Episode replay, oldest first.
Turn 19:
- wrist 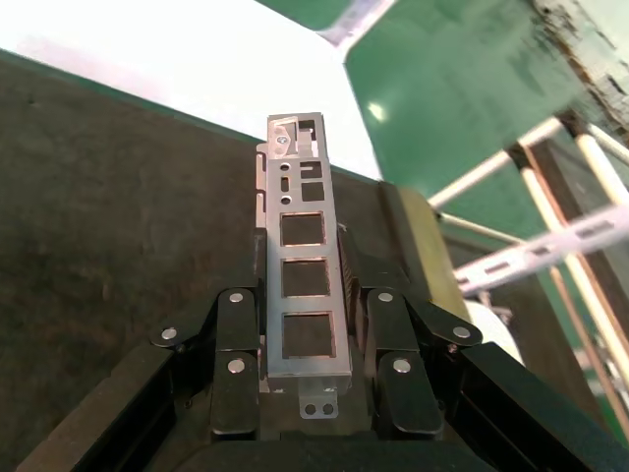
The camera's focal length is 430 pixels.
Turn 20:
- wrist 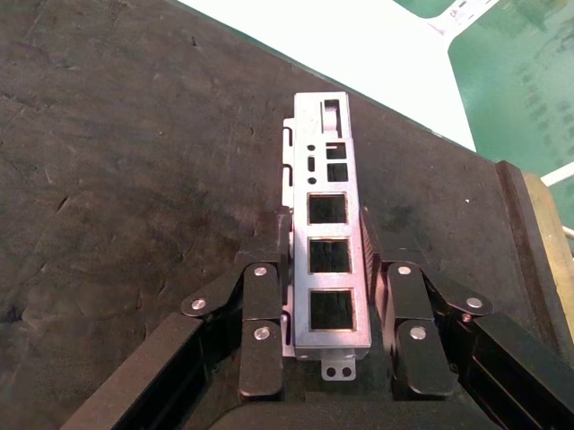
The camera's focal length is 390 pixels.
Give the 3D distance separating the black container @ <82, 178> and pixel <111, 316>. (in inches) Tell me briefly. They're about 2.1 inches apart.
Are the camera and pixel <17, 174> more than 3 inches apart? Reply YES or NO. YES
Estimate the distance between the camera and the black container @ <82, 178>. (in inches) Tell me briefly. It's roughly 5.9 inches from the lens.
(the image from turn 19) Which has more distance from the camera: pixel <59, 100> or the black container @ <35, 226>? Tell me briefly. I'd go with pixel <59, 100>.
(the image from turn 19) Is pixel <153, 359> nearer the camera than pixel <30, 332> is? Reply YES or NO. YES
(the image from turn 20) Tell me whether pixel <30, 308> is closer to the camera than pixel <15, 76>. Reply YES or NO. YES
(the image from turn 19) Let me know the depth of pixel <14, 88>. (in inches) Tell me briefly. Pixel <14, 88> sits about 7.8 inches away.
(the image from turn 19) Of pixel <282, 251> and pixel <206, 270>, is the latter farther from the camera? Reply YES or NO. YES
